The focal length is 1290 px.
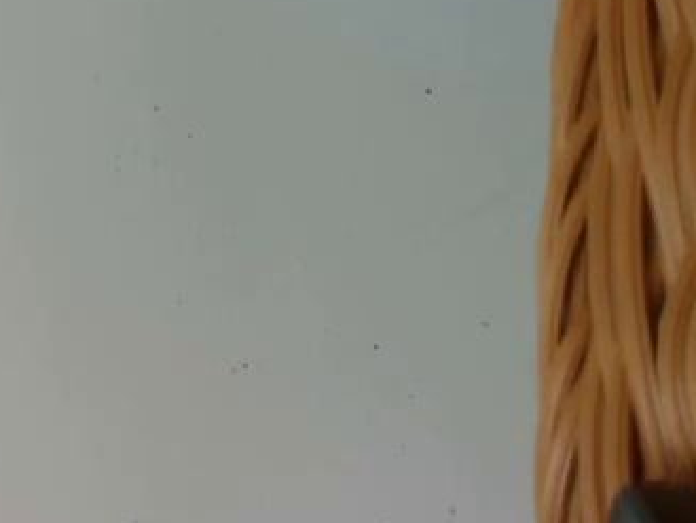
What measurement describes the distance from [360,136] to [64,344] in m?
0.080

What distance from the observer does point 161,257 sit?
29.1cm

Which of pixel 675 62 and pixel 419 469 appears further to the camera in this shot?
pixel 419 469

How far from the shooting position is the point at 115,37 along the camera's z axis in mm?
294

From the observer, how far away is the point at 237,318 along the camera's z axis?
29.2 centimetres

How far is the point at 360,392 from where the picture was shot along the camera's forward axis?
0.291 meters

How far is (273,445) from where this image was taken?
0.291 metres

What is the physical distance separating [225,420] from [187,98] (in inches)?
2.90

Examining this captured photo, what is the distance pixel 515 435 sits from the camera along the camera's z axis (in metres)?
0.295

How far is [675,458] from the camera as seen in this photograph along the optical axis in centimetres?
12.2

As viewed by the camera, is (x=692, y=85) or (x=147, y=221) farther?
(x=147, y=221)

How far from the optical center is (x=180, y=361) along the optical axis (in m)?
0.289

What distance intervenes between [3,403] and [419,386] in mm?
91

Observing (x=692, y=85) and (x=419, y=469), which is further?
(x=419, y=469)

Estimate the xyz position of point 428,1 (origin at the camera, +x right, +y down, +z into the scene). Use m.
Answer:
(0.018, -0.058, 0.289)

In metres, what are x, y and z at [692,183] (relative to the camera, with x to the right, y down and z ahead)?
(0.033, -0.007, 0.125)

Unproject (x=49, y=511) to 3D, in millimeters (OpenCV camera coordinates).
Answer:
(-63, 53, 277)

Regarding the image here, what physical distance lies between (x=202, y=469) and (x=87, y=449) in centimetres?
2.5

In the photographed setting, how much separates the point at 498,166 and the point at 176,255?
7.5 centimetres

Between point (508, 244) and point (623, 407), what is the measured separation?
0.531ft

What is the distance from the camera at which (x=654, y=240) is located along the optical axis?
0.442ft
